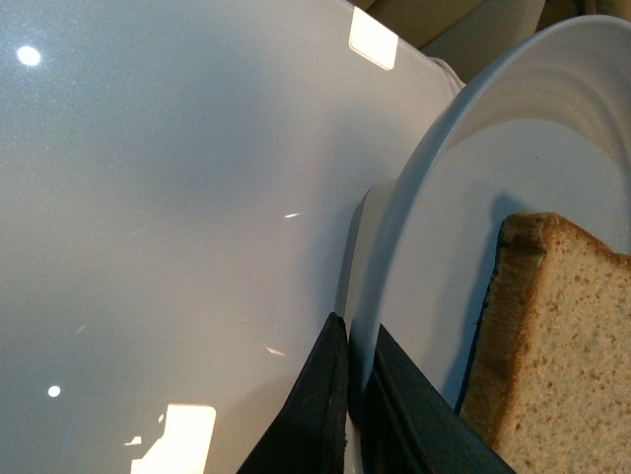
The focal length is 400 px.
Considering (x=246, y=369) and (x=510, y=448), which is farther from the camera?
(x=246, y=369)

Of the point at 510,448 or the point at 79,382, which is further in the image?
the point at 79,382

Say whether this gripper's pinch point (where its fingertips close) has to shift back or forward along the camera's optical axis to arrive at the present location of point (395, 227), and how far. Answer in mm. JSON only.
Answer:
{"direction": "back", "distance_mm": 20}

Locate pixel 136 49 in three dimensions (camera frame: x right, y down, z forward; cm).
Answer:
(-16.6, -17.9, 36.2)

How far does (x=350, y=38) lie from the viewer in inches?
19.88

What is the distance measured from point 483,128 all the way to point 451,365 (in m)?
0.077

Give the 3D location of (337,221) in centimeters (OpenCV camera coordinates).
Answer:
(2.7, -2.5, 46.8)

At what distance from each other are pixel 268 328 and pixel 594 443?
0.311 m

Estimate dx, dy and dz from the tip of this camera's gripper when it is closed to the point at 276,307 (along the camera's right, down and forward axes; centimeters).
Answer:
(-5.0, 4.7, 31.6)

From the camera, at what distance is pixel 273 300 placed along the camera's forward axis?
417 mm

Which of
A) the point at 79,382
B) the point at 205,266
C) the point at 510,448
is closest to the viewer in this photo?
the point at 510,448

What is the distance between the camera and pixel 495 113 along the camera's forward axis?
0.124 metres

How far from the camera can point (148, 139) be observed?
36.2cm

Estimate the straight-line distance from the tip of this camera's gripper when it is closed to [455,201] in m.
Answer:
0.053

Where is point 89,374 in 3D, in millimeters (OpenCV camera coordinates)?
(-187, 109, 322)

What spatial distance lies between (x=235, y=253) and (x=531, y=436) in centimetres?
31.6

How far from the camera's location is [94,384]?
324mm

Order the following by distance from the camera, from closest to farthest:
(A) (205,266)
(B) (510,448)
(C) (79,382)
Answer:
(B) (510,448), (C) (79,382), (A) (205,266)

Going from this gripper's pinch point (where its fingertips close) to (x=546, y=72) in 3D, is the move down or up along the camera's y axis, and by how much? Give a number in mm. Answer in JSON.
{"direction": "up", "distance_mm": 76}

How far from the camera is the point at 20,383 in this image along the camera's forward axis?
0.298 meters

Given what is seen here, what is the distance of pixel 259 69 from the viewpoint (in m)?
0.431

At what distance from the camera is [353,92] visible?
49.9 cm

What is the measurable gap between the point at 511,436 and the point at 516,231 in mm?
67

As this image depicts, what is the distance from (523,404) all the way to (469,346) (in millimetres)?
23

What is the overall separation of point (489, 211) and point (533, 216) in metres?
0.020

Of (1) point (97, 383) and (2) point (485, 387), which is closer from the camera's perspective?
(2) point (485, 387)

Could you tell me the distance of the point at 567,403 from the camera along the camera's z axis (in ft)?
0.435
